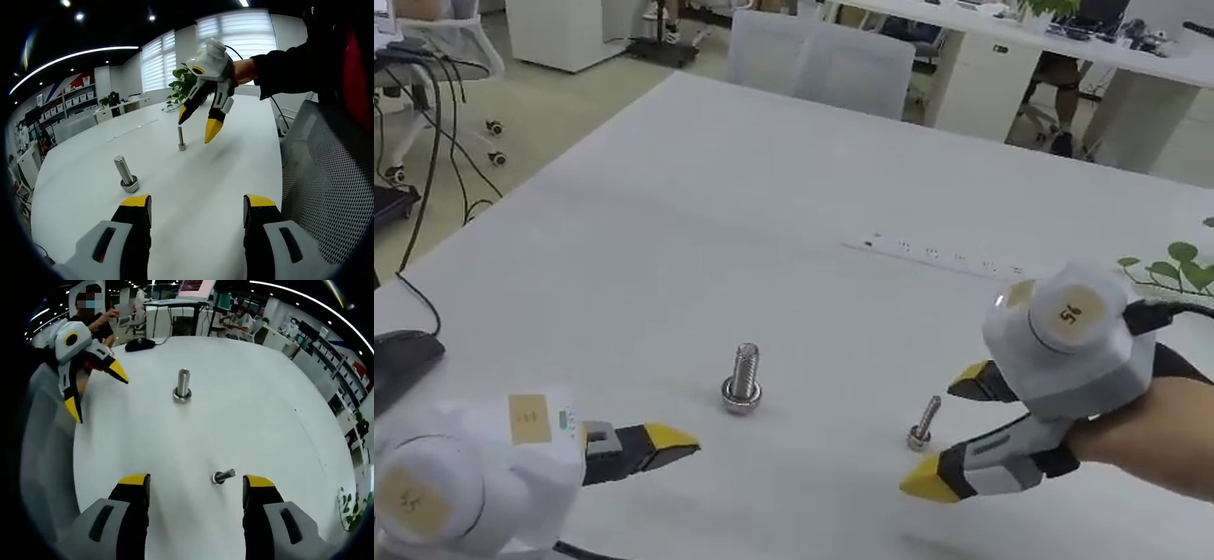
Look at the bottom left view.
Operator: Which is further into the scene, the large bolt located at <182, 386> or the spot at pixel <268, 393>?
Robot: the spot at pixel <268, 393>
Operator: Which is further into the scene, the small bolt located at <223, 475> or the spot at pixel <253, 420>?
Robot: the spot at pixel <253, 420>
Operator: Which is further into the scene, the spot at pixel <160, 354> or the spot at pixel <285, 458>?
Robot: the spot at pixel <160, 354>
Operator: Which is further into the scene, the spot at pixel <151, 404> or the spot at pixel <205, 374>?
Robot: the spot at pixel <205, 374>
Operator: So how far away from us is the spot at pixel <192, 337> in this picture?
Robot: 17.8 inches
